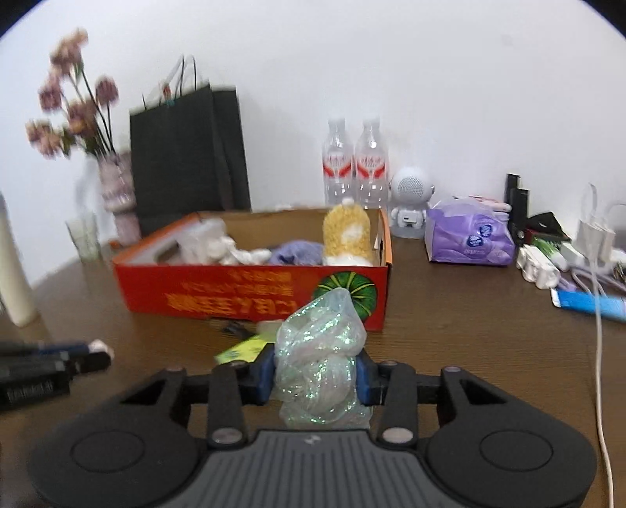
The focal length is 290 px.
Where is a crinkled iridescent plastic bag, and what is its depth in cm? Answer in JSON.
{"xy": [318, 341], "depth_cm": 12.0}
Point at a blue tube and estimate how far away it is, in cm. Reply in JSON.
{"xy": [559, 299], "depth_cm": 28.1}
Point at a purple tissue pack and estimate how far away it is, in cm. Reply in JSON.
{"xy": [464, 231], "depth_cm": 39.0}
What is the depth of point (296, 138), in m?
0.556
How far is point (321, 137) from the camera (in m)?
0.546
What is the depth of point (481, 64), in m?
0.388
